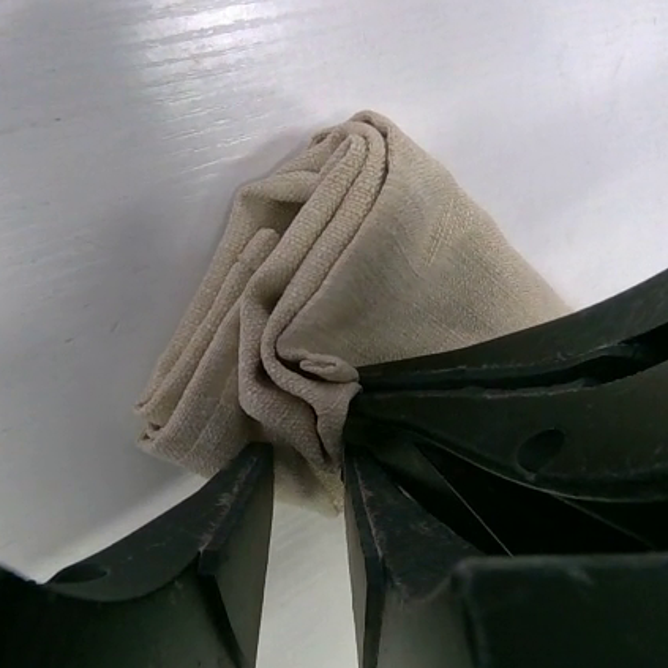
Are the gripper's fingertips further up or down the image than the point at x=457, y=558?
up

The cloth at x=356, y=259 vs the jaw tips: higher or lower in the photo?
higher

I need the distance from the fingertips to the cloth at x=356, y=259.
4.8 cm

